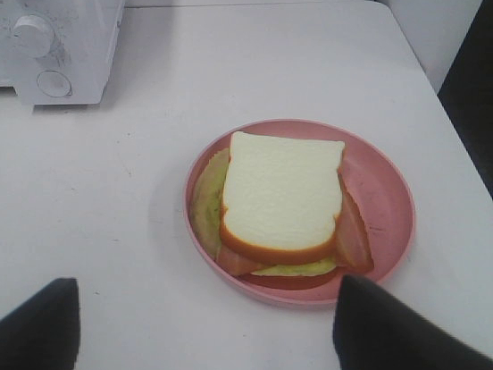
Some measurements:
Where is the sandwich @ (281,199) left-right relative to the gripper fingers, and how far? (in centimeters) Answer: right by 6.8
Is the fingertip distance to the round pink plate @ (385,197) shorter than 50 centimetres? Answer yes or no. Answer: Yes
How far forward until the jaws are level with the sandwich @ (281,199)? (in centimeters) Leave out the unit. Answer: 24.8
